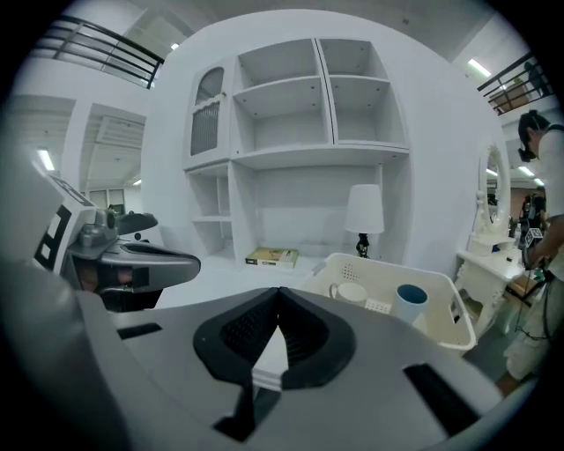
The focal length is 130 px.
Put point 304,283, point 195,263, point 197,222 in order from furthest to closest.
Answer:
1. point 197,222
2. point 304,283
3. point 195,263

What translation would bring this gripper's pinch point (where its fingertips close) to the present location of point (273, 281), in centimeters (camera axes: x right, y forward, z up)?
(-2.8, 41.0, -18.4)

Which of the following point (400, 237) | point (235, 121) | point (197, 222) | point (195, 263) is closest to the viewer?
point (195, 263)

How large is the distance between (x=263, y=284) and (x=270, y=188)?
1.662 feet

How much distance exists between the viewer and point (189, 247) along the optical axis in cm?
99.8

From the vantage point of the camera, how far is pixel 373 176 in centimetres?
59.9

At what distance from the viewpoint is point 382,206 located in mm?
594

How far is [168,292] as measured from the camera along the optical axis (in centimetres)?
39.2

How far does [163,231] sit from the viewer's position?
1.076m

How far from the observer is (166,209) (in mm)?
1013

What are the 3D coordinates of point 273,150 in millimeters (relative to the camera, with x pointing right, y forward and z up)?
(-32, 454, 271)

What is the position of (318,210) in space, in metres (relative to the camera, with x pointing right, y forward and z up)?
(0.196, 0.703, 0.073)

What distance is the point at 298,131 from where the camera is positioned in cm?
63.4

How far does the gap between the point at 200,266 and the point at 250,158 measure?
19.59 inches

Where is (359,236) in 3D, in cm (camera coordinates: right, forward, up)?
(32.6, 51.1, -5.5)

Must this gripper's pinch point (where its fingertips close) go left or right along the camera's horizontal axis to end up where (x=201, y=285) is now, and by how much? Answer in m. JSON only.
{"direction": "left", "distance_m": 0.324}

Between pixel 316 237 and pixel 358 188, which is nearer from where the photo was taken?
pixel 358 188

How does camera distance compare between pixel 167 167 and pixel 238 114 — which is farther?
pixel 167 167

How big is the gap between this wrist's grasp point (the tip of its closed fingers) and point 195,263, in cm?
9.6

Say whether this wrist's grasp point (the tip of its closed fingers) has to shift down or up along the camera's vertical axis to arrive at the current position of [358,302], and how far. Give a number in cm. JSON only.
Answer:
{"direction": "down", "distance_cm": 13.2}

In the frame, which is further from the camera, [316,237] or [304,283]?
[316,237]

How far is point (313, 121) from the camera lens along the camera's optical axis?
0.603 m

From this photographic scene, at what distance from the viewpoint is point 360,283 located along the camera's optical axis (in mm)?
380

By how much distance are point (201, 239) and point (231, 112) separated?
65.9 centimetres

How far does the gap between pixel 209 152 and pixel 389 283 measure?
0.835 m

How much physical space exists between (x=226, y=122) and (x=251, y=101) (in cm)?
19.0

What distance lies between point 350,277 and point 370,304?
11.0cm
